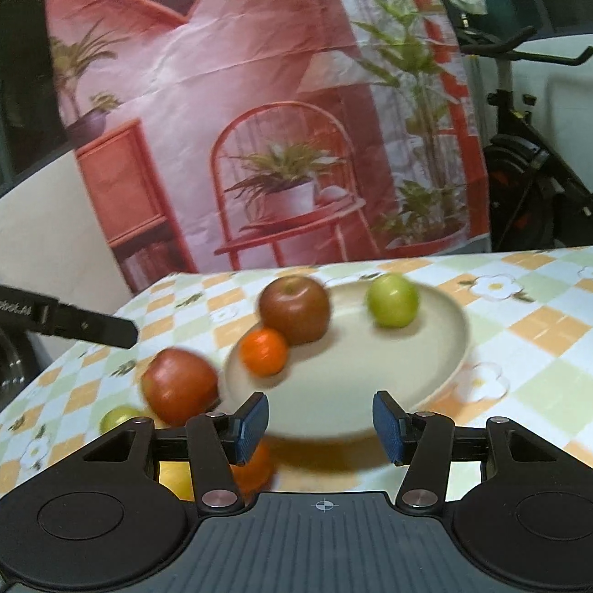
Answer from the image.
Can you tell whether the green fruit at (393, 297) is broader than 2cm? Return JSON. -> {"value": true}
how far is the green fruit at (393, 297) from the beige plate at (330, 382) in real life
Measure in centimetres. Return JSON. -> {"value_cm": 8.5}
